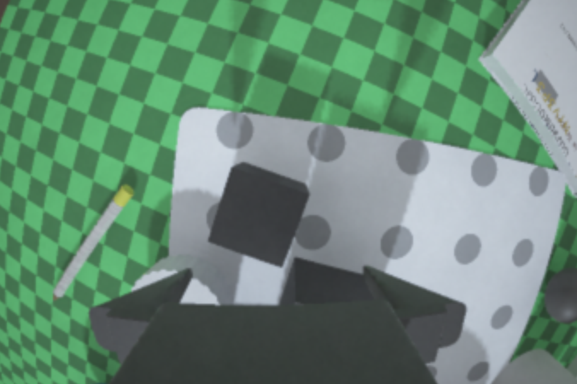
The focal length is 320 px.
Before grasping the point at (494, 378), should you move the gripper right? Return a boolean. True
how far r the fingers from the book 239 millimeters
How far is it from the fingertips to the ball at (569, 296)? 205 millimeters
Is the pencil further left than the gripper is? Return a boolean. True
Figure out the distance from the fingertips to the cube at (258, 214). 28 millimeters
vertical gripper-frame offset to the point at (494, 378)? Down 132 millimeters
